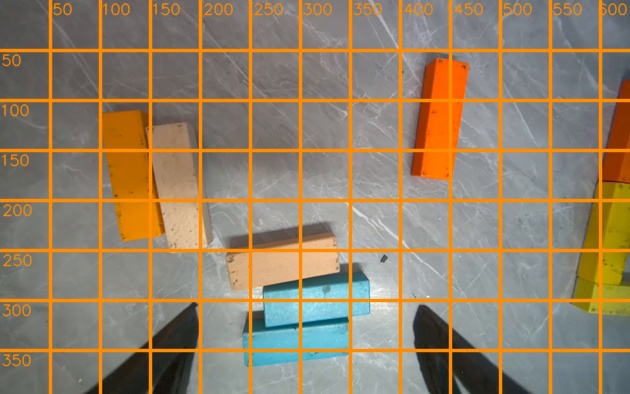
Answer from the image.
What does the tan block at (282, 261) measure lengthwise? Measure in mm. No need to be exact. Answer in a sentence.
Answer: The longest measurement of the tan block at (282, 261) is around 88 mm.
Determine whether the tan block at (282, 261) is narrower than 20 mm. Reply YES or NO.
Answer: NO
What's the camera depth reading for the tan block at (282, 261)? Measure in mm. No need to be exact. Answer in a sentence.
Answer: The depth of the tan block at (282, 261) is 178 mm.
